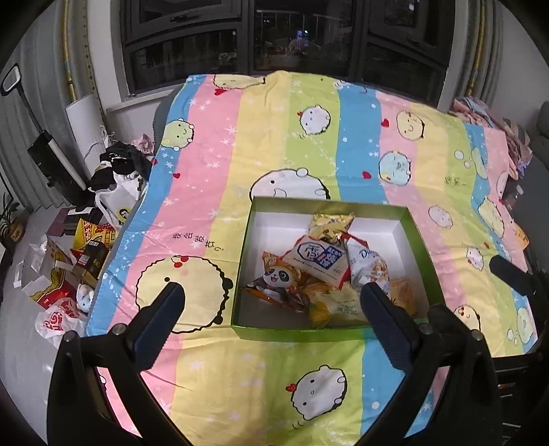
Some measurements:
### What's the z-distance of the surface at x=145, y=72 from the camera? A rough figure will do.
Roughly 30 inches from the viewpoint.

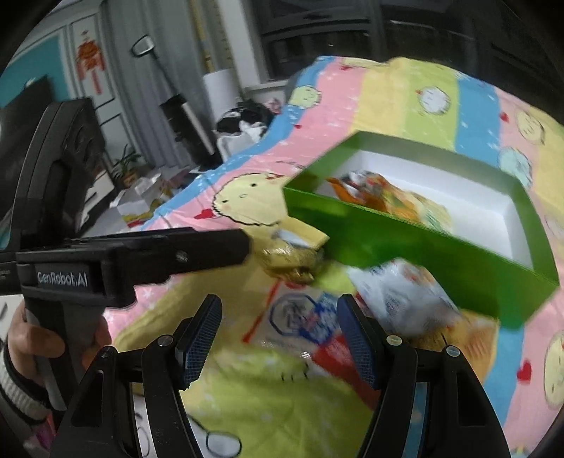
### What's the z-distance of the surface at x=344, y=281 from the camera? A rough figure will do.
Roughly 8 inches from the viewpoint.

